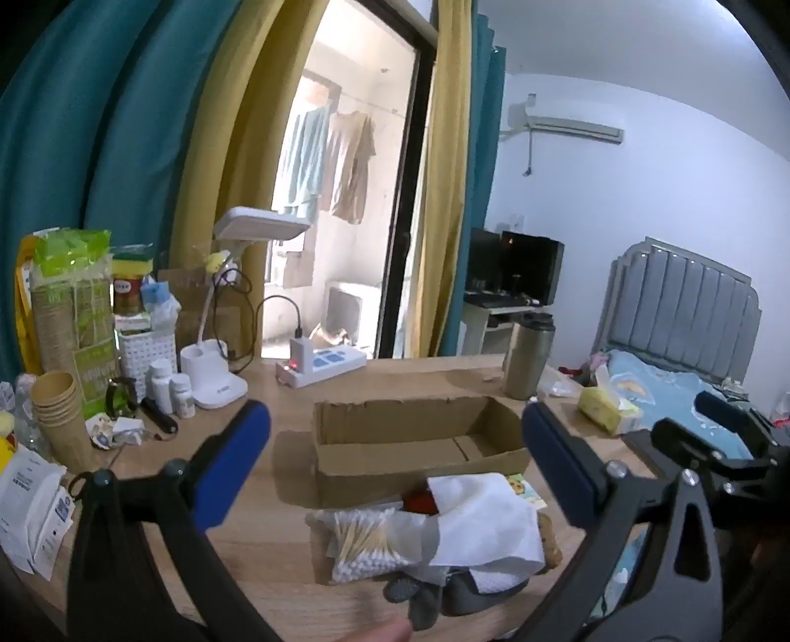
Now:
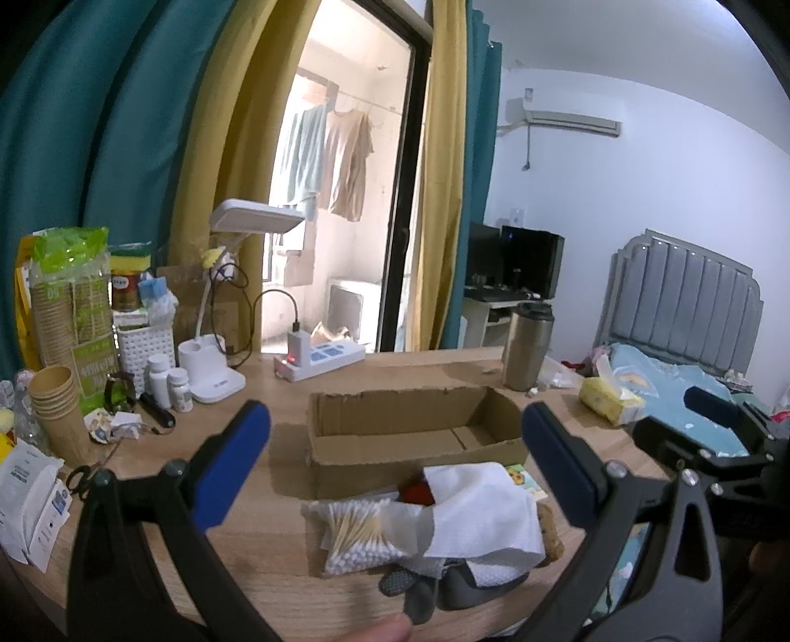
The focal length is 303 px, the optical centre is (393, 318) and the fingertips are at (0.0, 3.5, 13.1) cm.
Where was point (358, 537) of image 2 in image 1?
[364, 546]
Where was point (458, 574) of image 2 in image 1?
[461, 581]
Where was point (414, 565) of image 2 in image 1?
[419, 573]
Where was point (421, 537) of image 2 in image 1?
[426, 546]
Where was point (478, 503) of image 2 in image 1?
[480, 514]
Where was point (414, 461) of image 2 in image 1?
[418, 471]
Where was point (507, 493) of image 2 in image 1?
[509, 503]
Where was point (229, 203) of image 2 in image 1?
[235, 211]
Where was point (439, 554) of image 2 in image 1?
[443, 563]
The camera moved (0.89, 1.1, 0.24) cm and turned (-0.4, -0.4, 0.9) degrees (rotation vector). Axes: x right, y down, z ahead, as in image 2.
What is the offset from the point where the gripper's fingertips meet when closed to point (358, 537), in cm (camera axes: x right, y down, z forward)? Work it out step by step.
Same point in image 1: (364, 546)
Lens distortion: too large to triangulate
Depth by eye ≈ 20.3 cm
Right of the camera ≈ -3.0 cm
Down from the camera ≈ 18.2 cm
From the fingertips = (right, down, depth) - fingertips = (-3.0, 18.2, 20.3) - (0.0, 3.5, 13.1) = (-3.0, 14.7, 7.2) cm
Between the fingers? no
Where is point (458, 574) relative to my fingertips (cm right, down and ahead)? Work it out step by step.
Same point in image 1: (461, 581)
Lens distortion: too large to triangulate
Depth by eye ≈ 17.9 cm
Right of the camera ≈ 5.4 cm
Down from the camera ≈ 21.1 cm
From the fingertips = (right, down, depth) - fingertips = (5.4, 21.1, 17.9) - (0.0, 3.5, 13.1) = (5.4, 17.6, 4.8) cm
Between the fingers? no
